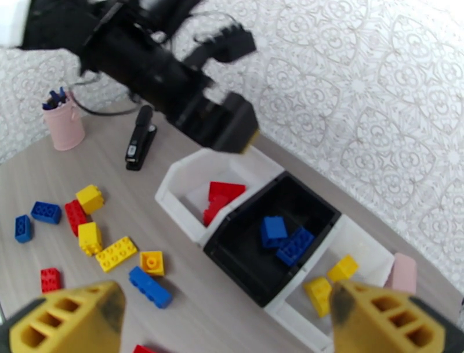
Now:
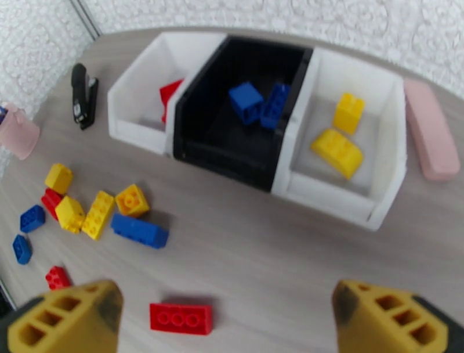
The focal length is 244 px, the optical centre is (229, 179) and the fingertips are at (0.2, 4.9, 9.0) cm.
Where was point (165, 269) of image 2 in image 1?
[158, 325]
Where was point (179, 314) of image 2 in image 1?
out of view
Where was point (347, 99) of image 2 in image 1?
[347, 260]
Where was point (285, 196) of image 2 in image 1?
[272, 315]
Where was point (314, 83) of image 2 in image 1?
[330, 244]
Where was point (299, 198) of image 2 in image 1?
[282, 321]
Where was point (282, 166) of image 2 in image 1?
[280, 297]
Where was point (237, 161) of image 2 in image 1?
[250, 279]
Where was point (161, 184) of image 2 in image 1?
[183, 264]
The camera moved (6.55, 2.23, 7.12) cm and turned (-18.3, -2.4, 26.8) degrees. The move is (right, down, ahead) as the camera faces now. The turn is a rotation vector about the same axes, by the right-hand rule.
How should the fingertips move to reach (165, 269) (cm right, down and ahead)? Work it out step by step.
Same point in image 1: (158, 325)
Lens distortion: too large to triangulate
Depth by eye ≈ 25.6 cm
Right of the camera ≈ -7.3 cm
Down from the camera ≈ 10.2 cm
Offset = (right, down, depth) - fingertips = (-7.3, 10.2, 25.6) - (0.2, 4.9, 9.0) = (-7.5, 5.3, 16.6) cm
If I closed now, would that point be between the fingertips? no
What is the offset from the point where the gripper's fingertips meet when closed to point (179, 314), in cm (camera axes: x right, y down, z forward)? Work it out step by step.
Same point in image 1: out of view, so can't triangulate
Depth by eye ≈ 21.3 cm
Right of the camera ≈ -5.1 cm
Down from the camera ≈ 13.7 cm
Offset = (right, down, depth) - fingertips = (-5.1, 13.7, 21.3) - (0.2, 4.9, 9.0) = (-5.3, 8.8, 12.3) cm
If I closed now, would that point be between the fingertips? no
